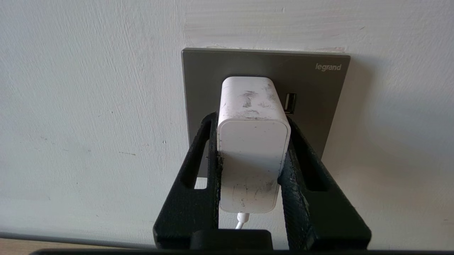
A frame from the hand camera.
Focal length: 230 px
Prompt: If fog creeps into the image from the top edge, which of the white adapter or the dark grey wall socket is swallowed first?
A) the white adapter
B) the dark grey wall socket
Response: B

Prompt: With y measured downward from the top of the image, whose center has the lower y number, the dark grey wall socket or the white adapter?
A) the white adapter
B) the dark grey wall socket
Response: B

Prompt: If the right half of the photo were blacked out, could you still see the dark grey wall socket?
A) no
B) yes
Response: A

